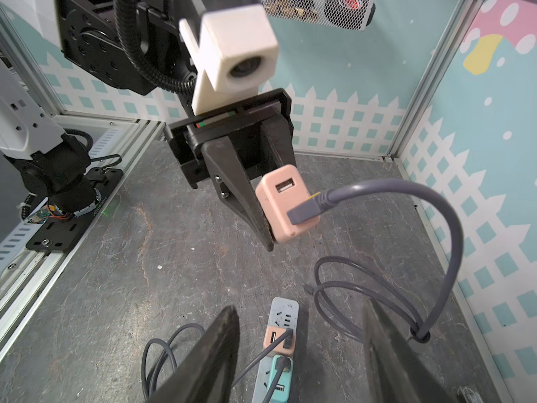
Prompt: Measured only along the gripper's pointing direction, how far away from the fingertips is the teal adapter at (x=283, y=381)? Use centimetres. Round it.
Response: It's 8 cm.

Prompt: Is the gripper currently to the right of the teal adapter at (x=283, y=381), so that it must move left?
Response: Yes.

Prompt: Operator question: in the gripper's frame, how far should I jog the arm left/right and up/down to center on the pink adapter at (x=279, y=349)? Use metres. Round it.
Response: To line the gripper up with the pink adapter at (x=279, y=349) in its own frame, it should move 0.02 m left and 0.22 m down.

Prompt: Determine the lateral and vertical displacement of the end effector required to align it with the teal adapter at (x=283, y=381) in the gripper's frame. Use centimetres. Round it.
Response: It's 2 cm left and 21 cm down in the gripper's frame.

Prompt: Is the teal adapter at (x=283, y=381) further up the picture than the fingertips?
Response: No.

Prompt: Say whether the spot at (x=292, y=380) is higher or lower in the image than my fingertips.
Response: In the image, the spot at (x=292, y=380) appears lower than the fingertips.

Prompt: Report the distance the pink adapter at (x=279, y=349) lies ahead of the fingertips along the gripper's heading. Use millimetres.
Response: 121 mm in the pointing direction.

